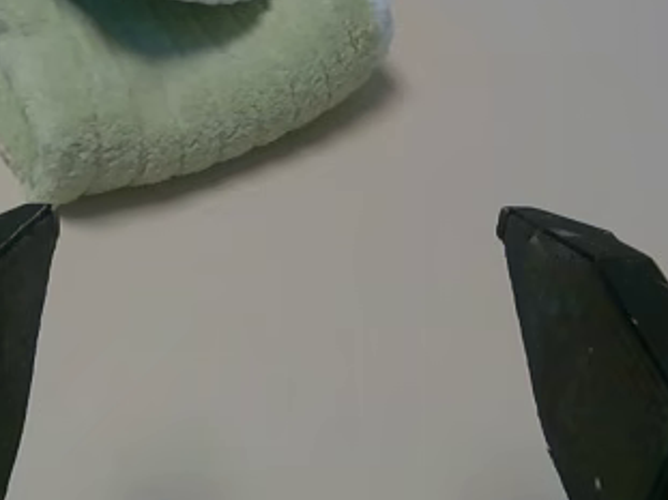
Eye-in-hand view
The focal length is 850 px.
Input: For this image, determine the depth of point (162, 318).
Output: Approximately 0.205 m.
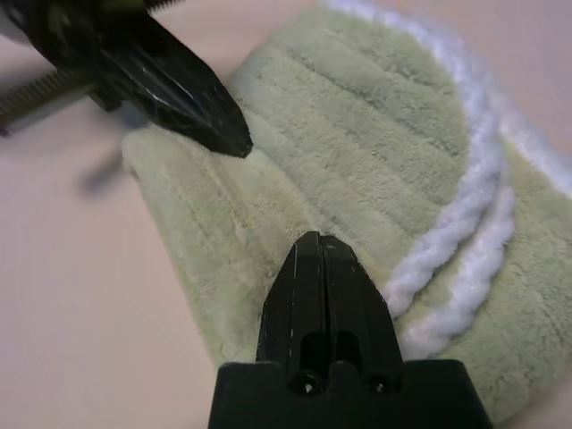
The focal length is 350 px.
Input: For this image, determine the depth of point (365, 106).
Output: Approximately 0.143 m.
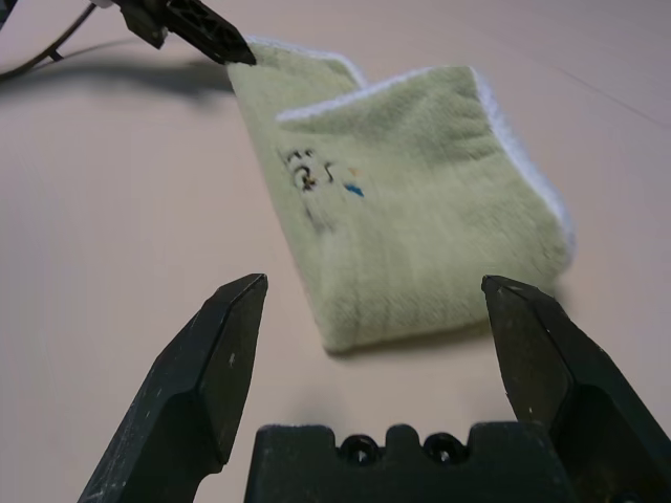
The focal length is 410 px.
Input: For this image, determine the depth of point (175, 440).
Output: Approximately 0.073 m.
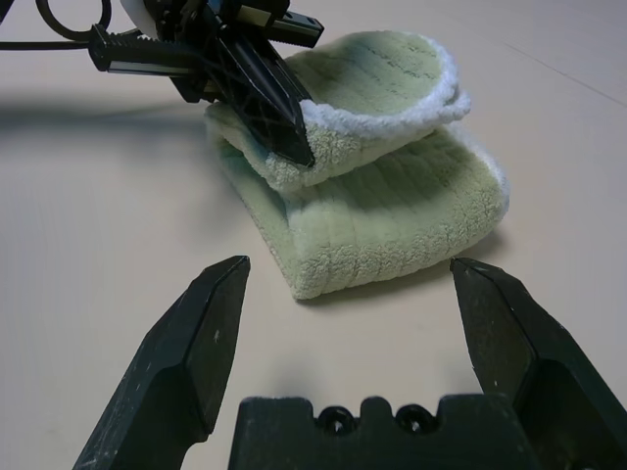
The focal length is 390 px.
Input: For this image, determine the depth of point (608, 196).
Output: Approximately 0.253 m.
